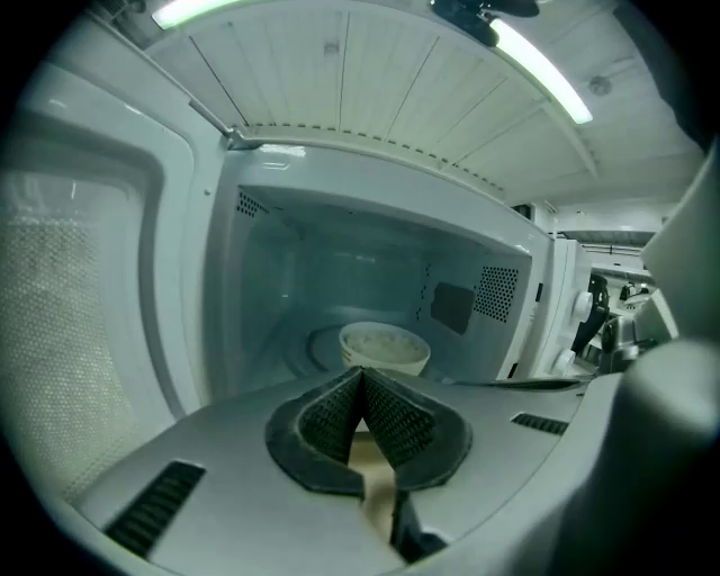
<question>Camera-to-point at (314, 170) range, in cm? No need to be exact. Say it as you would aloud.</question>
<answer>Ten centimetres.</answer>
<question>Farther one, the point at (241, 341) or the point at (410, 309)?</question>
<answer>The point at (410, 309).</answer>
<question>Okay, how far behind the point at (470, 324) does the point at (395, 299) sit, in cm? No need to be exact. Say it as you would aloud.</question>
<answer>Nineteen centimetres.</answer>
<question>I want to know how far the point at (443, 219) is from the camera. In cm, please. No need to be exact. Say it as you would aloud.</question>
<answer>Twelve centimetres.</answer>
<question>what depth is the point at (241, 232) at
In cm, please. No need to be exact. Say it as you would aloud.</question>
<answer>Eleven centimetres.</answer>
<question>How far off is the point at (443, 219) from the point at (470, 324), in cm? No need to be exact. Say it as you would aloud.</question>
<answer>Eighteen centimetres.</answer>
